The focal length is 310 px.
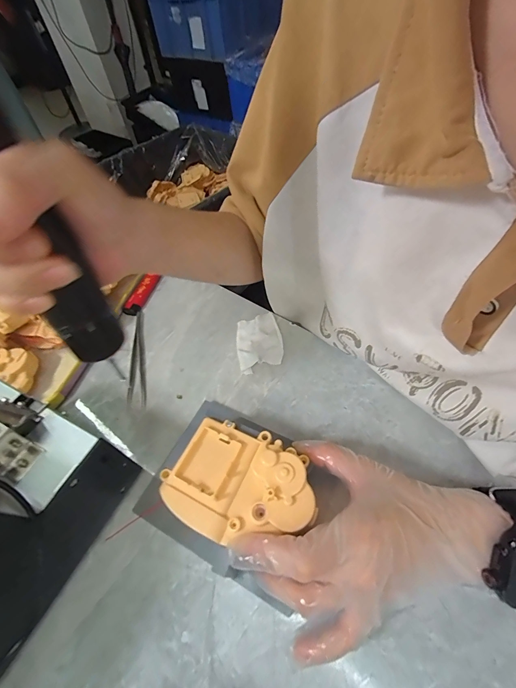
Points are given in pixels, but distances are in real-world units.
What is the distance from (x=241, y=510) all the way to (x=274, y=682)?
0.106m

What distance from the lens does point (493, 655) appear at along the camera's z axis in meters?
0.194

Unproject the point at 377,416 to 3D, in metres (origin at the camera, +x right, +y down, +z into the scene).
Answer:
(0.112, 0.067, 0.291)

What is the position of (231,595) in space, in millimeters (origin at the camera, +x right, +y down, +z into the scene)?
(-19, 179, 222)

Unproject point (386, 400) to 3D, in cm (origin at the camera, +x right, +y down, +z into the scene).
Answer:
(12.3, 5.4, 29.9)

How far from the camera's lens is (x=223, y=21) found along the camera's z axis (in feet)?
4.063

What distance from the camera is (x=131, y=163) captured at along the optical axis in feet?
2.897

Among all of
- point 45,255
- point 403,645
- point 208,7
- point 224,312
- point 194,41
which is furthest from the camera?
point 194,41

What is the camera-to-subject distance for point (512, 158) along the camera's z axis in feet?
0.445

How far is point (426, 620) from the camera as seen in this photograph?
0.678ft

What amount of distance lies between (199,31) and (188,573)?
6.178ft

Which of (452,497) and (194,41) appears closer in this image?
(452,497)

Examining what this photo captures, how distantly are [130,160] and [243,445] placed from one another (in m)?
0.946

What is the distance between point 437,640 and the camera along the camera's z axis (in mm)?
200

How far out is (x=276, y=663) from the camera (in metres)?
0.200

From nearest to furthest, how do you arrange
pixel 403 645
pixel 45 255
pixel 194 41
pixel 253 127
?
pixel 45 255, pixel 403 645, pixel 253 127, pixel 194 41

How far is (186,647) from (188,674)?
13 mm

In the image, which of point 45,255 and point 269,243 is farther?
point 269,243

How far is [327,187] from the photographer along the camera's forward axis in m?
0.218

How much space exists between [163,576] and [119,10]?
286.8cm

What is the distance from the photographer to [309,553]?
0.168m

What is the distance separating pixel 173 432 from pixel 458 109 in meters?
0.296

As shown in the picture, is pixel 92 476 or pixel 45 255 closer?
pixel 45 255
